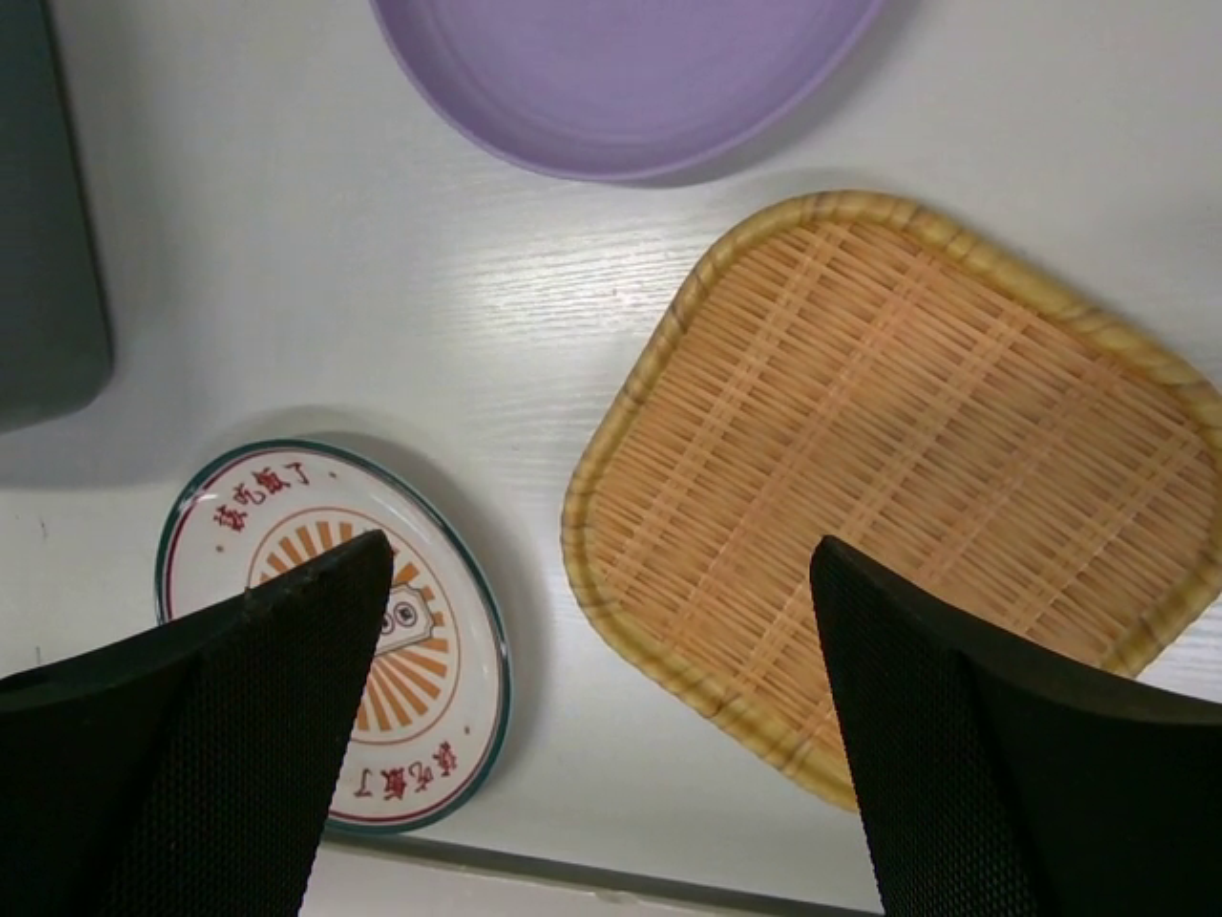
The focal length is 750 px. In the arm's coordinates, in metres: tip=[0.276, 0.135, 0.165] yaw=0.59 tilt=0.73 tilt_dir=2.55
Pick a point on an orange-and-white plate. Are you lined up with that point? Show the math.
Orange-and-white plate: pixel (277, 501)
Spot straight below the gripper: (737, 430)
Offset right in the image ≈ -0.219 m
Offset up in the image ≈ -0.046 m
Image right, in the arm's axes = (cos(yaw), sin(yaw)) = (cos(0.59), sin(0.59)) = (0.831, 0.556)
Image up, in the arm's axes = (-sin(yaw), cos(yaw)) = (-0.556, 0.831)
Move = offset right × image right + offset up × image up = -0.219 × (0.831, 0.556) + (-0.046) × (-0.556, 0.831) = (-0.156, -0.160) m
Target = tip + move = (0.276, 0.135) + (-0.156, -0.160) = (0.120, -0.025) m
Length of the move = √((-0.156)² + (-0.160)²) = 0.223 m
Lined up (within 0.02 m)? 0.223 ≥ 0.02, so no
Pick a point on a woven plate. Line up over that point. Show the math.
Woven plate: pixel (860, 373)
Spot straight below the gripper: (737, 430)
Offset right in the image ≈ 0.042 m
Offset up in the image ≈ 0.022 m
Image right, in the arm's axes = (cos(yaw), sin(yaw)) = (cos(0.59), sin(0.59)) = (0.831, 0.556)
Image up, in the arm's axes = (-sin(yaw), cos(yaw)) = (-0.556, 0.831)
Move = offset right × image right + offset up × image up = 0.042 × (0.831, 0.556) + 0.022 × (-0.556, 0.831) = (0.023, 0.042) m
Target = tip + move = (0.276, 0.135) + (0.023, 0.042) = (0.299, 0.177) m
Length of the move = √(0.023² + 0.042²) = 0.048 m
Lined up before moving (within 0.02 m)? 0.048 ≥ 0.02, so no
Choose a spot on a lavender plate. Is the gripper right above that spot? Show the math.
Lavender plate: pixel (604, 90)
Spot straight below the gripper: (737, 430)
Offset right in the image ≈ -0.053 m
Offset up in the image ≈ 0.124 m
Image right, in the arm's axes = (cos(yaw), sin(yaw)) = (cos(0.59), sin(0.59)) = (0.831, 0.556)
Image up, in the arm's axes = (-sin(yaw), cos(yaw)) = (-0.556, 0.831)
Move = offset right × image right + offset up × image up = -0.053 × (0.831, 0.556) + 0.124 × (-0.556, 0.831) = (-0.113, 0.074) m
Target = tip + move = (0.276, 0.135) + (-0.113, 0.074) = (0.163, 0.209) m
Length of the move = √((-0.113)² + 0.074²) = 0.135 m
Lined up (within 0.02 m)? 0.135 ≥ 0.02, so no
